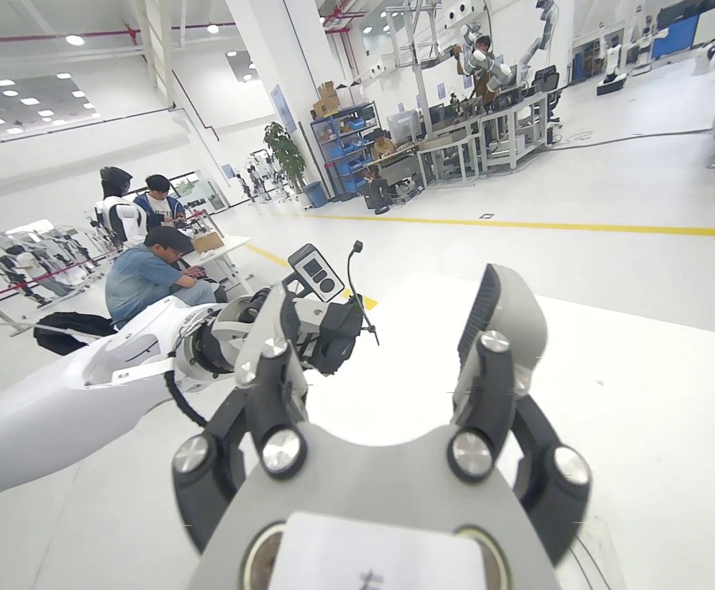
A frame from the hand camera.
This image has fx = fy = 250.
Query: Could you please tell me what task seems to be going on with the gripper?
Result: Unclear; the open gripper is holding nothing
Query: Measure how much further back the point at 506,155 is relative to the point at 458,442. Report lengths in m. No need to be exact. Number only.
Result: 3.5
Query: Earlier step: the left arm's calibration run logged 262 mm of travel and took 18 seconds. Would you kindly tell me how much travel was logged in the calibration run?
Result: 262 mm
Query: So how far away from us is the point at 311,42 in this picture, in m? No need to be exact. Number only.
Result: 4.4
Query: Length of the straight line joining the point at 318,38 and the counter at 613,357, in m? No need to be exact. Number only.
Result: 6.0
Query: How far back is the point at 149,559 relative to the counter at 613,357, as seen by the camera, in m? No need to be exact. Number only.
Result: 0.6
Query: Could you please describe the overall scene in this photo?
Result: This is a bright, white-walled workshop or lab, seen from just behind a grey and black two-fingered gripper held over a white surface. A white robot arm reaches in from the left, near some people at a table. Further back are shelves, workbenches, a green plant and several other robots, with a yellow line along the pale floor.
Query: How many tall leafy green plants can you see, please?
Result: One
